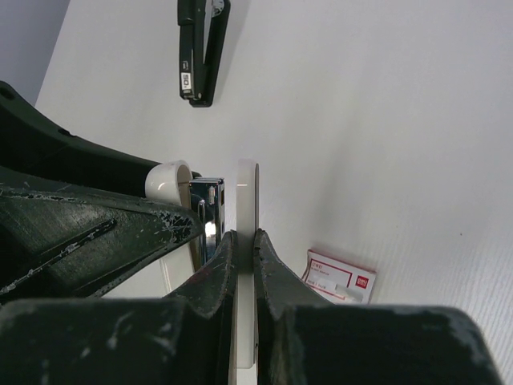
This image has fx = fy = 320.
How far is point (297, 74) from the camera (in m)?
0.356
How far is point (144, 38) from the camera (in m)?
0.468
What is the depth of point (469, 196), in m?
0.272
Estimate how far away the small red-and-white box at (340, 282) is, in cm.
29.3
